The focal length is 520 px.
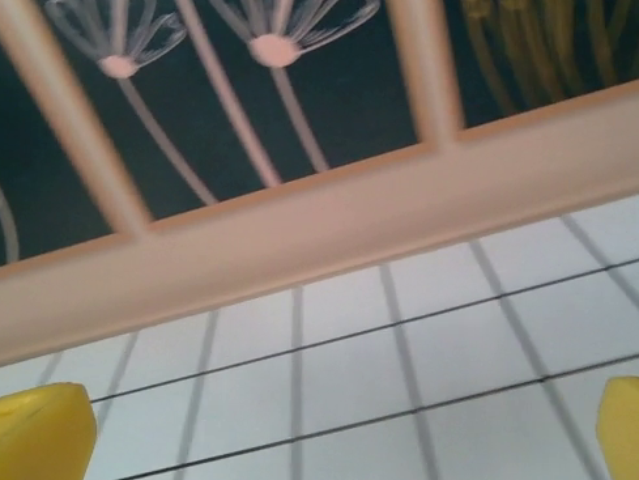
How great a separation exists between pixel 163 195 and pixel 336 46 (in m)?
0.240

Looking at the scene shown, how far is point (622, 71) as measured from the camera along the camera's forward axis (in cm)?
50.0

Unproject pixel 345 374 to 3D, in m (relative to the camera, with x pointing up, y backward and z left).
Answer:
(-0.118, -0.460, -0.023)

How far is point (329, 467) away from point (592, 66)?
1.461 ft

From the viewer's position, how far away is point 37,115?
20.03 inches

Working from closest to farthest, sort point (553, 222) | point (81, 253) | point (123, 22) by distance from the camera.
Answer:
point (123, 22), point (553, 222), point (81, 253)

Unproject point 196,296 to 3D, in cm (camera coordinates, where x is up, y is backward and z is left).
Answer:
(-6.7, -62.6, 14.7)

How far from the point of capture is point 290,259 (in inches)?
23.73

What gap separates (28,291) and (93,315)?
3.10 inches

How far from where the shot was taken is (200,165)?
540 millimetres

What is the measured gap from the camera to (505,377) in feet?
1.331

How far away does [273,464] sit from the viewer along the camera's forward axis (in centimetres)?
40.8

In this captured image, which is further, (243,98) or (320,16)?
(243,98)

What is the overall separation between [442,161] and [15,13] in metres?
0.431

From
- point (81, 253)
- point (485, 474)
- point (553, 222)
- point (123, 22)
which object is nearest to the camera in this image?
point (485, 474)

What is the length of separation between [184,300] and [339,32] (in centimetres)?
35.6

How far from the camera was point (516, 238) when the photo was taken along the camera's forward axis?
53.7 cm

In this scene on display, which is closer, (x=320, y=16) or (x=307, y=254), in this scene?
(x=320, y=16)

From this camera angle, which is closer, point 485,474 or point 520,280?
point 485,474

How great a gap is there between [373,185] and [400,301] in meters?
0.129

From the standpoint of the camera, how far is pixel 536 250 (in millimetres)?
515

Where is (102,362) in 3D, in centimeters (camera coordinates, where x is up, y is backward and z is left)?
(-13.6, -58.4, 24.1)

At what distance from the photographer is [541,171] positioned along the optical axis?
555 millimetres
